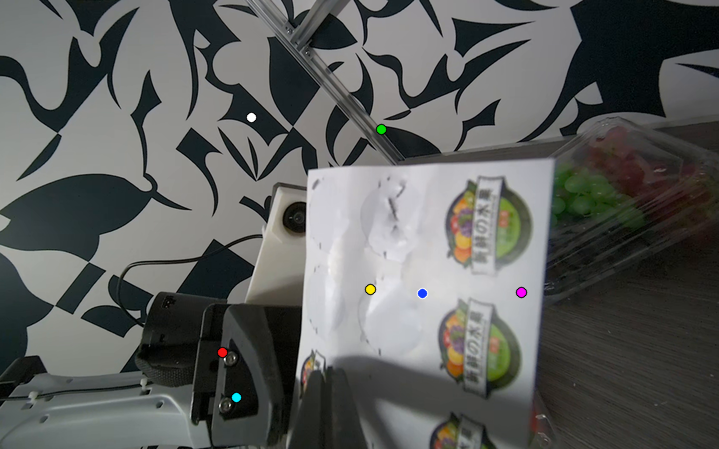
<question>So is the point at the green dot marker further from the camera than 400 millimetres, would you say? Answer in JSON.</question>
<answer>{"result": true}</answer>
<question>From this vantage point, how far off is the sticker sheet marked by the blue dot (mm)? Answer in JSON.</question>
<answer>{"result_mm": 86}</answer>
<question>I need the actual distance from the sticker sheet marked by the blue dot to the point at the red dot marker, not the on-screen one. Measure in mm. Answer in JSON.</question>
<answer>{"result_mm": 110}</answer>
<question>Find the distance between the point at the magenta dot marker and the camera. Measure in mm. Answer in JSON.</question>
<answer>{"result_mm": 74}</answer>
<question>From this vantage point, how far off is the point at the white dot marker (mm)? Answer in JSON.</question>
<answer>{"result_mm": 652}</answer>
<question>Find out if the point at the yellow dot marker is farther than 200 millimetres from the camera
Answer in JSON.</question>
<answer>{"result": false}</answer>
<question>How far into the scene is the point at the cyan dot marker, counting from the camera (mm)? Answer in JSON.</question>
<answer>{"result_mm": 134}</answer>
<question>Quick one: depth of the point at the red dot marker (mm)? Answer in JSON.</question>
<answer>{"result_mm": 138}</answer>
